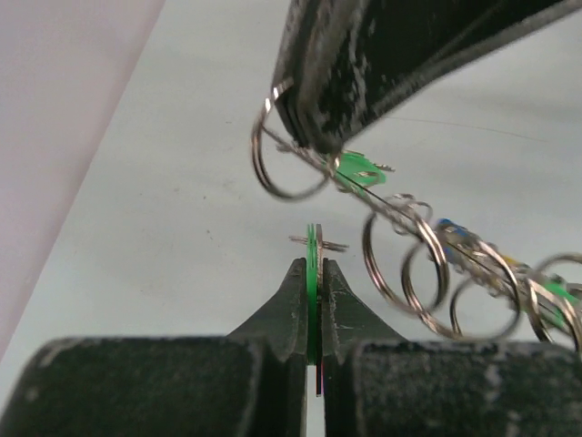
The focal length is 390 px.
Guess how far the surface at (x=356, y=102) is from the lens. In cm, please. 7.3 centimeters
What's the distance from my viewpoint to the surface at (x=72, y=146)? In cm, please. 61.4 centimeters
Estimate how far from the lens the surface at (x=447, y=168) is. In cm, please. 37.6 centimeters
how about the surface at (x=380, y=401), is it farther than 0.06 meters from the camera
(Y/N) N
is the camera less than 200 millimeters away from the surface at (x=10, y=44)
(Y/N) N
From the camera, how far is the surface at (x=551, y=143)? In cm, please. 33.9 centimeters
